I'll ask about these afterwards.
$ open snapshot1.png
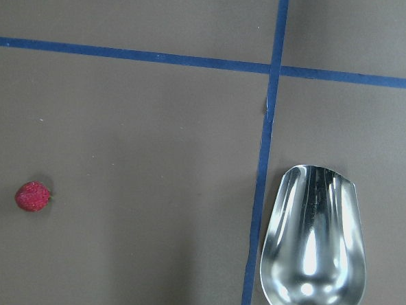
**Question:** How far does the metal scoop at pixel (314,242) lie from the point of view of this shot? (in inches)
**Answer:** 12.2 inches, roughly.

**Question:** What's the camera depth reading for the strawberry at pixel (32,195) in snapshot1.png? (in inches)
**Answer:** I'd estimate 12.6 inches.

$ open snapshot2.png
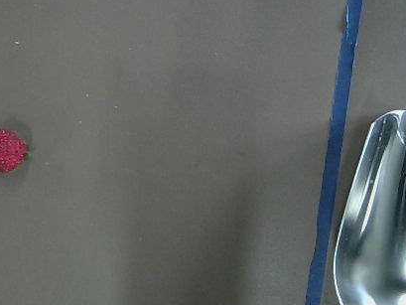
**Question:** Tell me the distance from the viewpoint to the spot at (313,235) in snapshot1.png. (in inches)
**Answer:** It's 12.2 inches away.

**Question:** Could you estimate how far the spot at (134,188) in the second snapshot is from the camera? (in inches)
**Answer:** Estimated at 13.2 inches.

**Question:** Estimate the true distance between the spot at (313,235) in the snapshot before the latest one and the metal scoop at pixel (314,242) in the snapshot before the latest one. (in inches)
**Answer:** Looks like 0.3 inches.

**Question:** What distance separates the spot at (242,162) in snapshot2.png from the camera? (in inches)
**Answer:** Its depth is about 12.7 inches.

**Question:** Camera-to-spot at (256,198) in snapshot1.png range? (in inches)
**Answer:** Roughly 13.0 inches from the viewpoint.

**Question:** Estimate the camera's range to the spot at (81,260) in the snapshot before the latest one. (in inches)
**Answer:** Approximately 13.5 inches.

